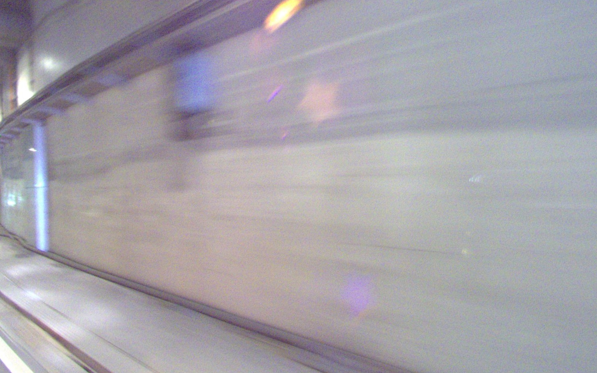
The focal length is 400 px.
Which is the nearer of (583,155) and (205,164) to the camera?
(583,155)

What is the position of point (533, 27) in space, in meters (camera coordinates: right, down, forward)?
(1.34, -0.88, 2.30)

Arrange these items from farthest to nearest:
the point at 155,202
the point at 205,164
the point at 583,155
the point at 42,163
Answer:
1. the point at 42,163
2. the point at 155,202
3. the point at 205,164
4. the point at 583,155

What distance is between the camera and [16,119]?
9.83m

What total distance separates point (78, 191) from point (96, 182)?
973 mm

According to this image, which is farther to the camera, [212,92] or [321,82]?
[212,92]

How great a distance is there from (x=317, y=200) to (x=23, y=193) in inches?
400

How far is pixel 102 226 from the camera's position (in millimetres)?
6290

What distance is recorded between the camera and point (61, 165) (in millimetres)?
7803

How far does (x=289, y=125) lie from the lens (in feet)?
11.6

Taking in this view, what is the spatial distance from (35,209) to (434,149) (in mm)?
9259

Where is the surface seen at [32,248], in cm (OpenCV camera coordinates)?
(-590, 134, 885)

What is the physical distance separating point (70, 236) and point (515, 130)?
24.7 feet

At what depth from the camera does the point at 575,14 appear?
218cm

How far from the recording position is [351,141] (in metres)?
3.13

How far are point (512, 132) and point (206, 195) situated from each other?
3041mm

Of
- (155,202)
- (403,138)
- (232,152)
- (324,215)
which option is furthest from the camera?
(155,202)

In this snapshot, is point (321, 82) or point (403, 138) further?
point (321, 82)

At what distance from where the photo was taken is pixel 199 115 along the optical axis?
14.5ft

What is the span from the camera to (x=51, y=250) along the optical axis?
8526mm

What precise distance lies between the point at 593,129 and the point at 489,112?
530 mm

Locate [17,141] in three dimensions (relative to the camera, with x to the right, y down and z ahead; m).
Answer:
(-7.66, -1.19, 10.81)

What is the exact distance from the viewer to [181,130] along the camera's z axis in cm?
467
